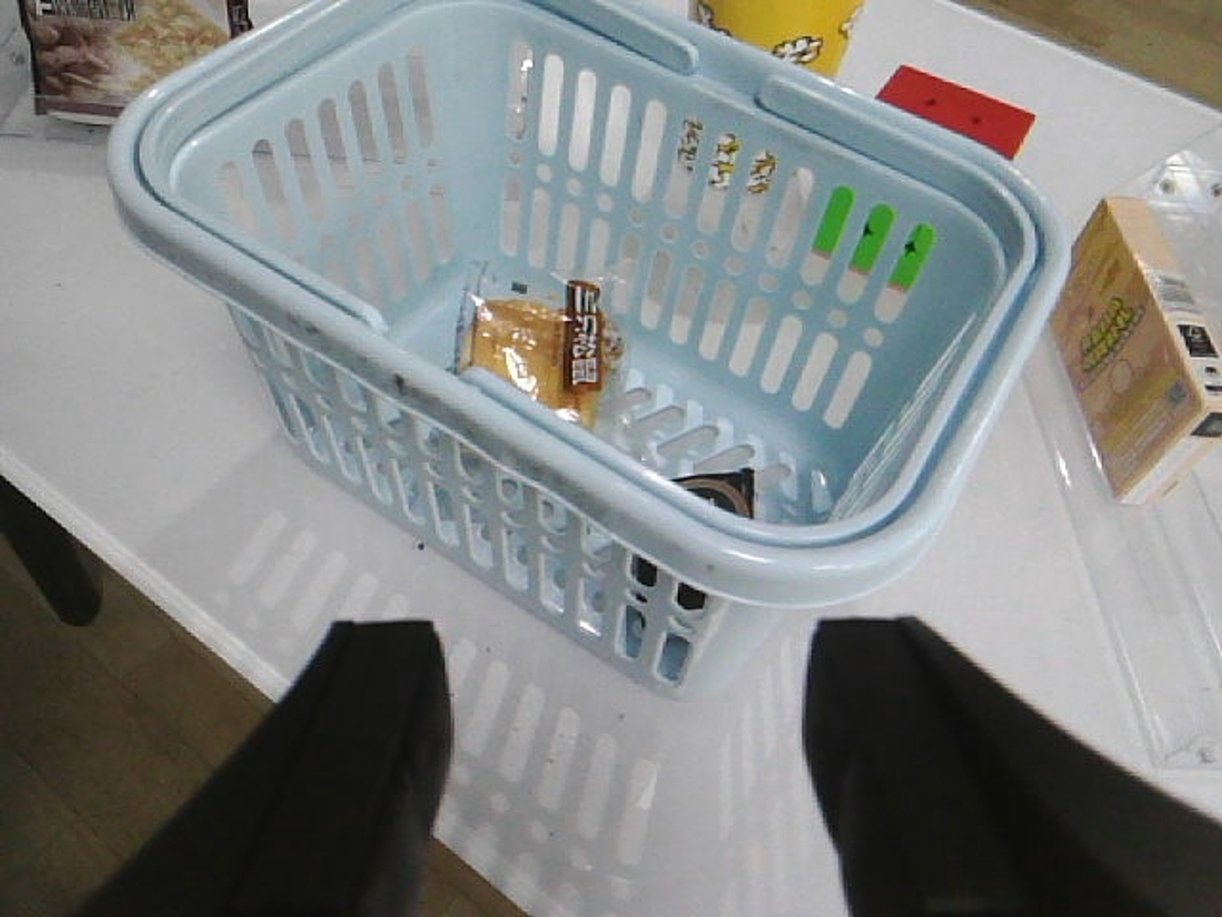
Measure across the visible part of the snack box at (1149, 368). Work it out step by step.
Actual span ≈ 15.6 cm
Edges: (1094, 213), (1186, 472)
Span in the image = √((1186 − 1094)² + (472 − 213)²) = 275 px
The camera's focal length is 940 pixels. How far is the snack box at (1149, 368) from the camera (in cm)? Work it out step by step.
Distance = focal length × actual span / span in the image = 940 × 15.6 / 275 = 53.3 cm
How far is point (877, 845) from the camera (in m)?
0.086
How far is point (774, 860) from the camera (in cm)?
38.4
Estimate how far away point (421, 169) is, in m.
0.470
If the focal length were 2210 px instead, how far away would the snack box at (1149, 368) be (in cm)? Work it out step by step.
Distance = focal length × actual span / span in the image = 2210 × 15.6 / 275 = 125.4 cm
